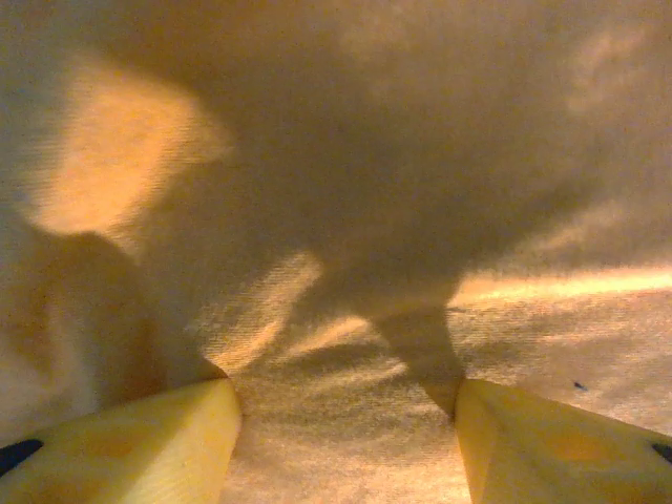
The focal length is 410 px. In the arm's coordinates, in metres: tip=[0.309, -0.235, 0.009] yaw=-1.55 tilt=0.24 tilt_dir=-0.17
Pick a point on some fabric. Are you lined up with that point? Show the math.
Fabric: pixel (374, 172)
Going straight down, the gripper lands at: (341, 401)
Offset right in the picture ≈ 0.005 m
Offset up in the picture ≈ 0.051 m
Picture right, in the arm's axes = (cos(yaw), sin(yaw)) = (cos(-1.55), sin(-1.55)) = (0.021, -1.000)
Picture up, in the arm's axes = (-sin(yaw), cos(yaw)) = (1.000, 0.021)
Move = offset right · picture right + offset up · picture up = 0.005 · (0.021, -1.000) + 0.051 · (1.000, 0.021) = (0.051, -0.004) m
Target = tip + move = (0.309, -0.235) + (0.051, -0.004) = (0.360, -0.239) m
Distance to move = √(0.051² + (-0.004)²) = 0.051 m
Lined up (within 0.02 m)? 0.051 ≥ 0.02, so no
